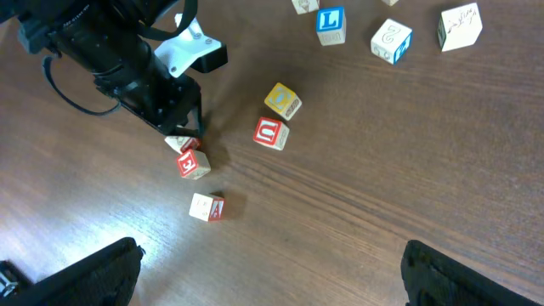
Please report the distance between the lens and the pale block seen at (392,39). Tell me briefly. -> Roughly 29.7 centimeters from the viewpoint.
does the red-faced block seen at (270,134) fall within 54 centimeters of gripper tips -> Yes
To line the hand up with the pale block seen at (392,39), how far left or right, and how far up or down? Answer in a sentence. -> Slide 13.1 centimeters right and 5.9 centimeters up.
